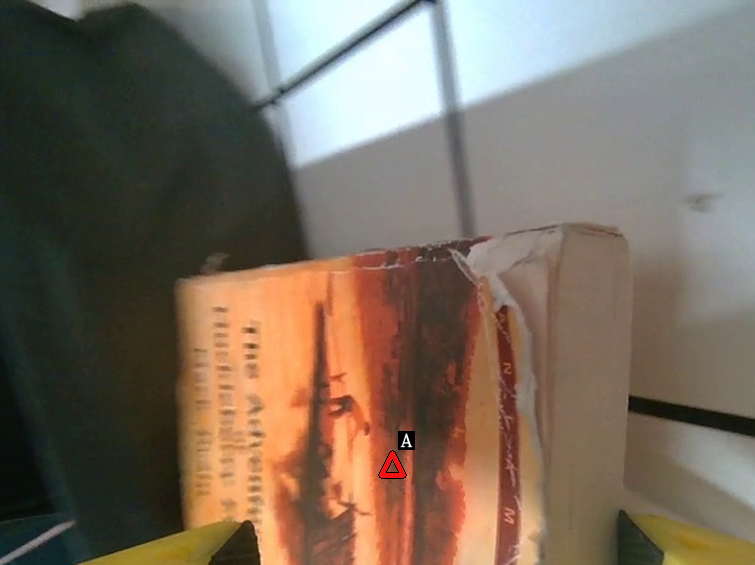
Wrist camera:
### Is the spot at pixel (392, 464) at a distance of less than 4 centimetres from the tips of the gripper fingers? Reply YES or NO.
YES

